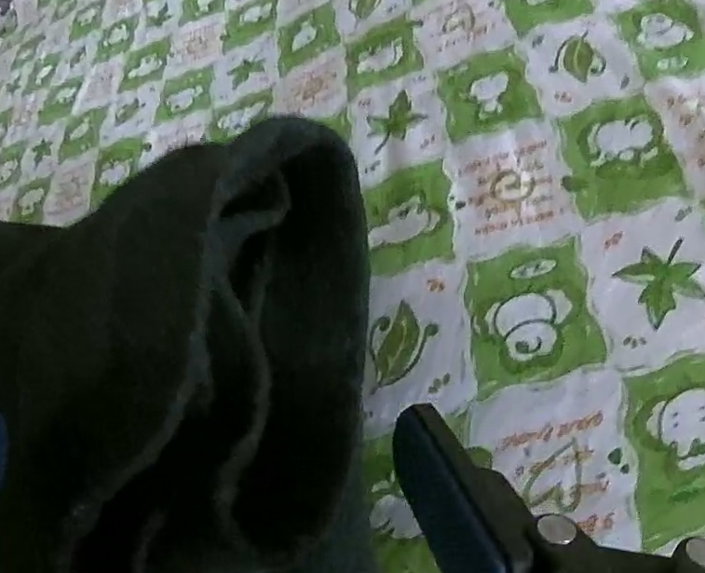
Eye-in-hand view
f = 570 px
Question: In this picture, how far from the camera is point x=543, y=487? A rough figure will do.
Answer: Approximately 14 centimetres.

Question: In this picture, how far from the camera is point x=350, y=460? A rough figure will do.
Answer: Approximately 14 centimetres.

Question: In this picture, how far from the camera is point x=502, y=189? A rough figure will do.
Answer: Approximately 19 centimetres.

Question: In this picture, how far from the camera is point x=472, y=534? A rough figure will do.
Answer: Approximately 9 centimetres.

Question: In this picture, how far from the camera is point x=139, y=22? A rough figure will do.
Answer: Approximately 37 centimetres.

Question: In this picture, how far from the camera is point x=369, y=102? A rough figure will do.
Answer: Approximately 24 centimetres.

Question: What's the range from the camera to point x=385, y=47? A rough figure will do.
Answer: Its depth is about 25 centimetres.

